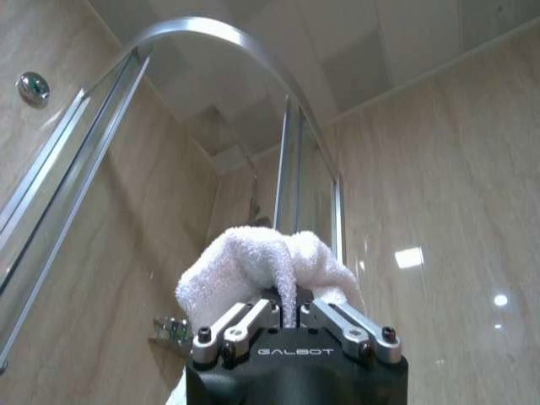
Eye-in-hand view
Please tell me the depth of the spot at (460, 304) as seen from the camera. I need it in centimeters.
89.3 centimeters
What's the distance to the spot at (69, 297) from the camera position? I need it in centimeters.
109.2 centimeters
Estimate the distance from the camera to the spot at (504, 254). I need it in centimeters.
88.7 centimeters
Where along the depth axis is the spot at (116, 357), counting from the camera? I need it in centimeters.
118.5 centimeters
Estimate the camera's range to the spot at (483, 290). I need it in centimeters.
87.6 centimeters
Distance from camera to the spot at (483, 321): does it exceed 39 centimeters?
yes
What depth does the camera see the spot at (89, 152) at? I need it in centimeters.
80.9 centimeters
